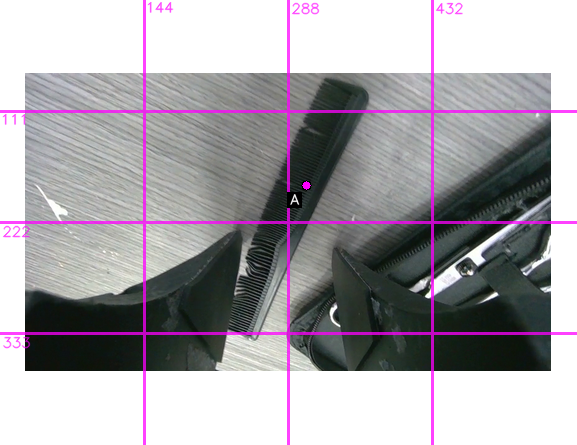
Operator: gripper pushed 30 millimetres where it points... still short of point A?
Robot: no
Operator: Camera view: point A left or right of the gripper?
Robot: right
